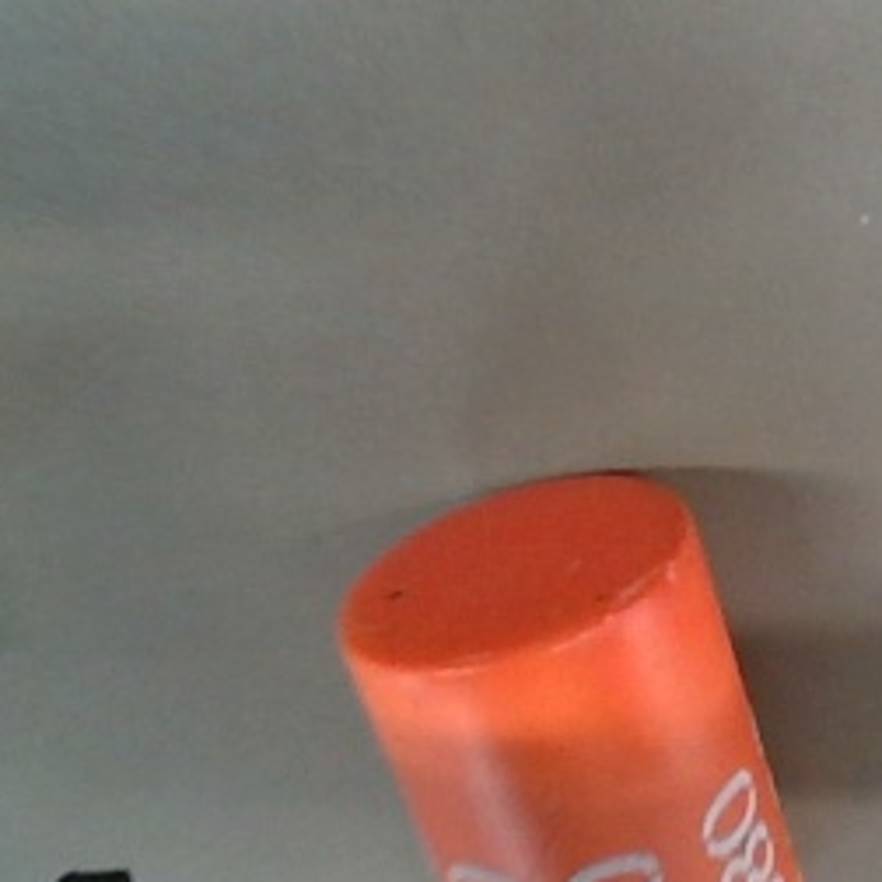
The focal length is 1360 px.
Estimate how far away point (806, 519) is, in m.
0.185
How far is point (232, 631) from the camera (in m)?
0.204
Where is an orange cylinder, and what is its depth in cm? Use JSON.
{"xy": [537, 645], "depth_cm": 15.3}
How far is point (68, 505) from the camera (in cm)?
19.9
